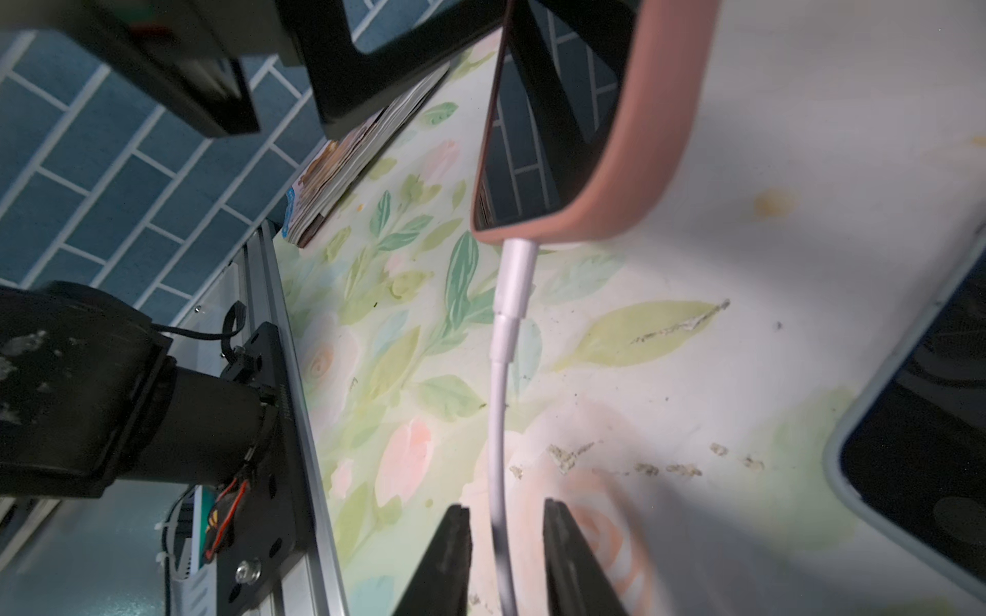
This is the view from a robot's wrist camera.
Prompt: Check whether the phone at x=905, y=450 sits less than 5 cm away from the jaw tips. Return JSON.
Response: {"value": false}

